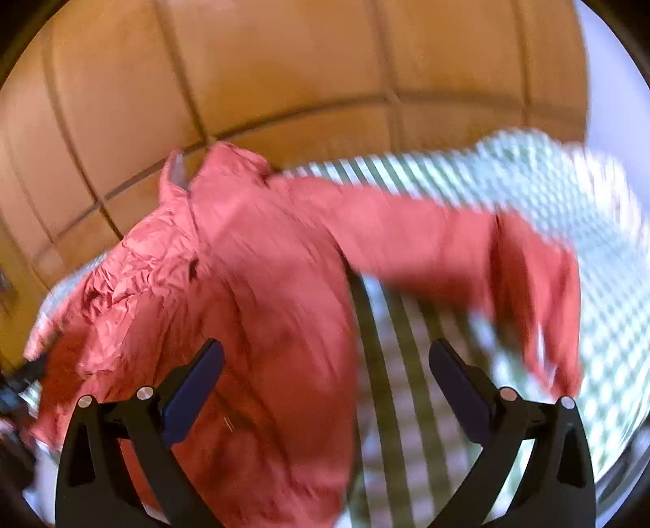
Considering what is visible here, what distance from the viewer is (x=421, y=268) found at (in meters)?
0.229

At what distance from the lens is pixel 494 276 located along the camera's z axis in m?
0.195

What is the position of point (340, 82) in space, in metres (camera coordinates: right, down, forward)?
(0.034, -0.368, 0.374)

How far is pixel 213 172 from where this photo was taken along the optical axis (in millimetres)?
372

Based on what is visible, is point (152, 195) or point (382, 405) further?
point (152, 195)

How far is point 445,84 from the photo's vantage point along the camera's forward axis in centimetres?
36.8

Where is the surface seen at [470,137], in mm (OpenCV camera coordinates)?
(352, -326, 453)

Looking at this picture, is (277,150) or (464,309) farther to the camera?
(277,150)

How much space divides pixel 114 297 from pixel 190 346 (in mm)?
201

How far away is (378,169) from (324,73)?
221 mm

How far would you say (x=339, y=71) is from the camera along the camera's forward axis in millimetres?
357

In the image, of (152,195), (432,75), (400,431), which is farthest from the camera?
(152,195)

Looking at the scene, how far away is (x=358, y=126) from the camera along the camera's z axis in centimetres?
44.9

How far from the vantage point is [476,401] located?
64mm

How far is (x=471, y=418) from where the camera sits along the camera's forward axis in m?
0.064

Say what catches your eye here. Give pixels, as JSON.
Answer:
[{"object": "cloth", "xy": [589, 252]}]

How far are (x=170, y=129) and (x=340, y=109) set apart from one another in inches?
14.55

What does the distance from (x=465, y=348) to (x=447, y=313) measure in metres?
0.039
